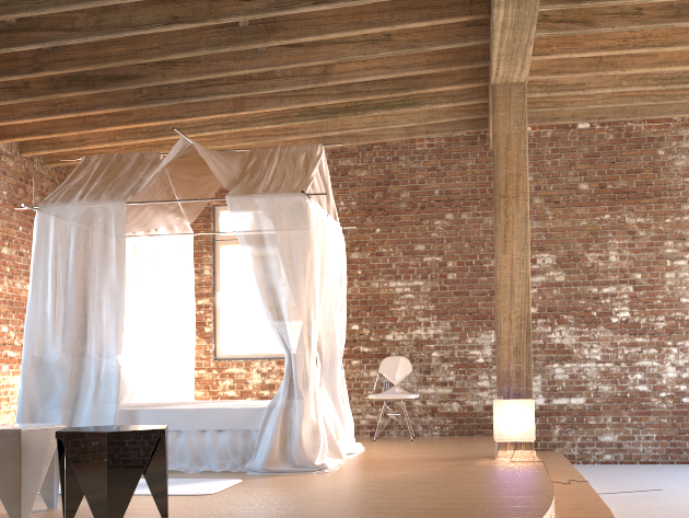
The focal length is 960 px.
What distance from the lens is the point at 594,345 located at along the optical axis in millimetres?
10421

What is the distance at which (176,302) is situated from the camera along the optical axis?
30.6 feet

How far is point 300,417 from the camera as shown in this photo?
7.16 metres

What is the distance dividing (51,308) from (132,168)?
147 cm

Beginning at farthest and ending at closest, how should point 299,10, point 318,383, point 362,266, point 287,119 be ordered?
point 362,266 → point 287,119 → point 318,383 → point 299,10

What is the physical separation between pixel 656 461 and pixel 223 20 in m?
6.52

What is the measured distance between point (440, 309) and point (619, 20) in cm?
395

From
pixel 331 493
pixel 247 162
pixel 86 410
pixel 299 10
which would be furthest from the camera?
pixel 247 162

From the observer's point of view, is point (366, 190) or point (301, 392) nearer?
point (301, 392)

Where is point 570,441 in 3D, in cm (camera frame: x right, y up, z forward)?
(245, -197, 1034)

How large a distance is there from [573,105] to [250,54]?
145 inches

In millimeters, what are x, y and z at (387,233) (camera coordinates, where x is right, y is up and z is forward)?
(481, 274, 10877)

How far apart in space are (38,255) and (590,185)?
5944mm

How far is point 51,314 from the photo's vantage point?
24.7 feet

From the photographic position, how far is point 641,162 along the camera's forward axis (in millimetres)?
10568

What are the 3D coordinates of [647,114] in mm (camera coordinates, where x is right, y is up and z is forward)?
(3240, 1532, 10556)

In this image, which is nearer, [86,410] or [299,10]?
[299,10]

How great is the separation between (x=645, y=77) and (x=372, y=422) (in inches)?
178

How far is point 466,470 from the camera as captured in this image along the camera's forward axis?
7.08 m

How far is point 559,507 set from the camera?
6229mm

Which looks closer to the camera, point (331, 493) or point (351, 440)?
point (331, 493)

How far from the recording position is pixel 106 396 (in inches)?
292

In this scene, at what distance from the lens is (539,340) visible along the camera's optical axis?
1051 cm
